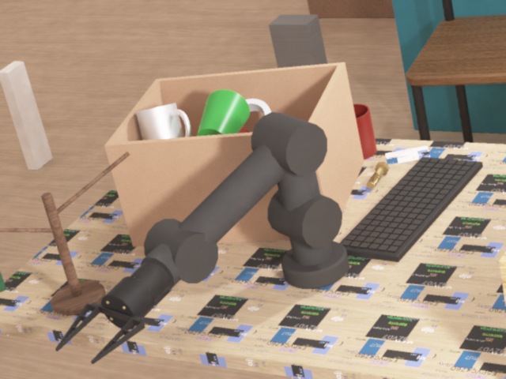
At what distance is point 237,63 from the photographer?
5.382 m

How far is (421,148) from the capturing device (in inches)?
111.08

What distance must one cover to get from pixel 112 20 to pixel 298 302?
12.961 ft

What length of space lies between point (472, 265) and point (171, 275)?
513mm

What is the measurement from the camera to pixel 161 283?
7.585 feet

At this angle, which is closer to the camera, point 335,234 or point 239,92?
point 335,234

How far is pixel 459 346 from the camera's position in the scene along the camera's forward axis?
7.147ft

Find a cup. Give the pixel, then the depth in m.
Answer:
(224,114), 2.623 m

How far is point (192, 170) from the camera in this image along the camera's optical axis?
2.582m

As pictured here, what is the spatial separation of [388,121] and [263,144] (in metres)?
2.331

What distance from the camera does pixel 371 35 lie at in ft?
17.568

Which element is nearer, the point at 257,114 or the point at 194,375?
the point at 257,114

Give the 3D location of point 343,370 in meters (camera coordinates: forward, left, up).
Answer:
(2.186, -0.141, -0.284)

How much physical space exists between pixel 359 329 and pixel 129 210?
0.592 meters

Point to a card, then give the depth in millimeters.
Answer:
(407,155), 2806 millimeters

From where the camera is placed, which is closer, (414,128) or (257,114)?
(257,114)

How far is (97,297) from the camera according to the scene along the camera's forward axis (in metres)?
2.527

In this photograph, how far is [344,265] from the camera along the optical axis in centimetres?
243.1

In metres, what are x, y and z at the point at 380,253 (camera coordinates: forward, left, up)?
(2.456, -0.224, -0.112)
